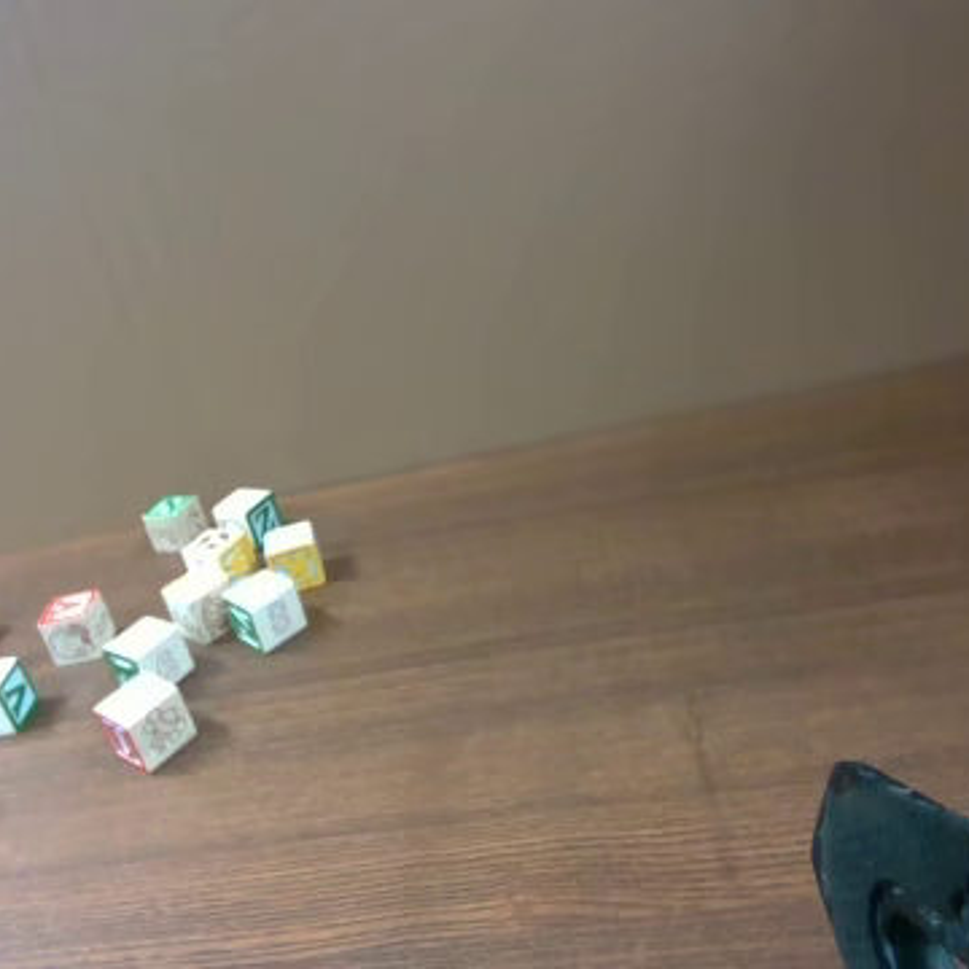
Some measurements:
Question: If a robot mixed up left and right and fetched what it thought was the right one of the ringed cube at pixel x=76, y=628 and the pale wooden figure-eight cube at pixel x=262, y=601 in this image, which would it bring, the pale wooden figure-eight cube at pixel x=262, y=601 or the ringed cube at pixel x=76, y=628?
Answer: the ringed cube

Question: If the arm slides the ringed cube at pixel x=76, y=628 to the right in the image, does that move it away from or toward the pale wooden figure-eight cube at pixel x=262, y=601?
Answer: toward

